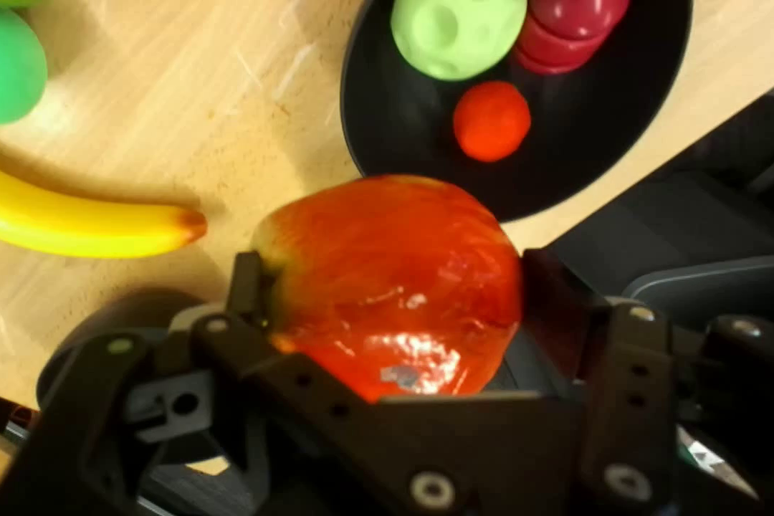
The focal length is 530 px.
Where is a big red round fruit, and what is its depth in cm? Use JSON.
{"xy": [411, 236], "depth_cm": 13.4}
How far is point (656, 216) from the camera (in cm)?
124.6
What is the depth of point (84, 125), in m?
0.32
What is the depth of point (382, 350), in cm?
13.0
